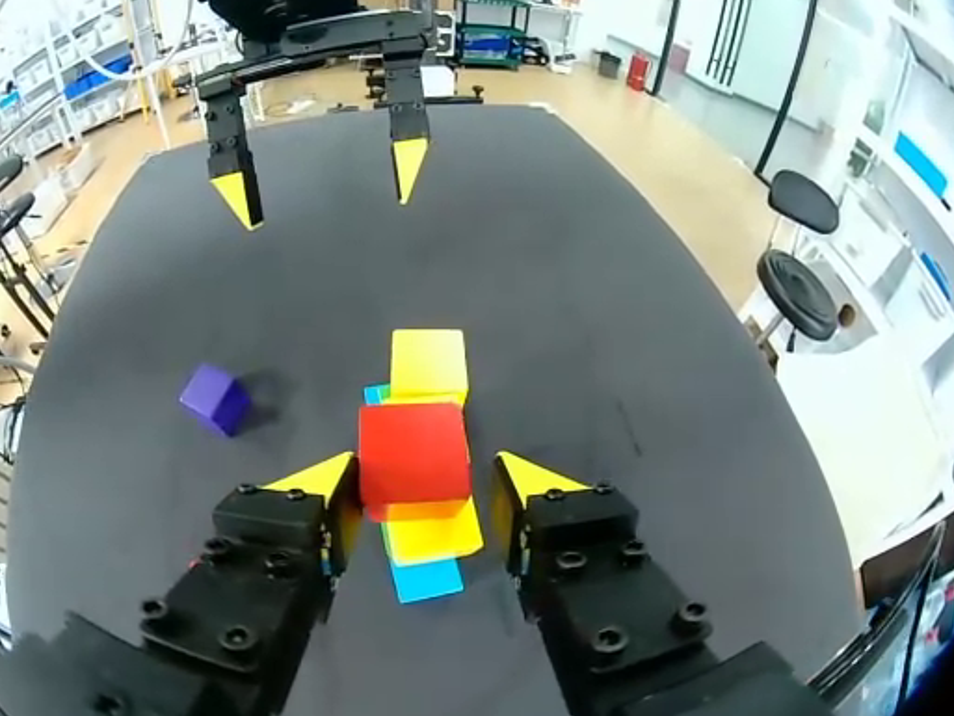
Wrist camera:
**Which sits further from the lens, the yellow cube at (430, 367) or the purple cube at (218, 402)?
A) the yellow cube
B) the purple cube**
B

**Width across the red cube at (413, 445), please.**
0.029 m

